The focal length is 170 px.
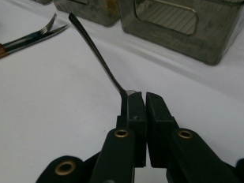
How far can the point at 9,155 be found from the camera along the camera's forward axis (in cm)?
17.4

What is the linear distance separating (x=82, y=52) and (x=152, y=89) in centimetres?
12.5

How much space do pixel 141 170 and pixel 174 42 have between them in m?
0.156

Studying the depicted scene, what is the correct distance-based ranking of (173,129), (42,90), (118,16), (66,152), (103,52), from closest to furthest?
1. (173,129)
2. (66,152)
3. (42,90)
4. (103,52)
5. (118,16)

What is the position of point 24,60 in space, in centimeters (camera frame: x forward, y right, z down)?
(26.6, -14.9, -4.8)

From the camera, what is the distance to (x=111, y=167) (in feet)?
0.172

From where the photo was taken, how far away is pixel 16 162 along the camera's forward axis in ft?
0.554

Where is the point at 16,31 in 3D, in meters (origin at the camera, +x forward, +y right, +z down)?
(0.323, -0.197, -0.111)

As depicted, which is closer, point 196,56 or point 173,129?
point 173,129

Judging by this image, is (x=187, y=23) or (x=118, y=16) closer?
(x=187, y=23)

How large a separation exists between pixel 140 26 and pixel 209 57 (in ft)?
0.328

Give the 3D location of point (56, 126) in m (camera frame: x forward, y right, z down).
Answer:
(0.186, -0.070, 0.038)

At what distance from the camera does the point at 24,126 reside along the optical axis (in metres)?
0.193

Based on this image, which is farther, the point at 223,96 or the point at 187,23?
the point at 187,23

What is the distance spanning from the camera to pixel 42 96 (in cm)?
21.6

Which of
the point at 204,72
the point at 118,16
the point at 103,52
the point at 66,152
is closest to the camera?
the point at 66,152

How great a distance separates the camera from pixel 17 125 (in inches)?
7.71

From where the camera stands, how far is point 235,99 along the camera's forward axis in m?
0.168

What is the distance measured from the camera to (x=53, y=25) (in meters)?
0.315

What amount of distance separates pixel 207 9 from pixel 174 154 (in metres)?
0.155

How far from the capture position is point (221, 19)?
0.160 metres

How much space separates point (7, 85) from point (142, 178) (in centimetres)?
21.6

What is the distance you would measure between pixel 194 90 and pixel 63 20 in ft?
0.873
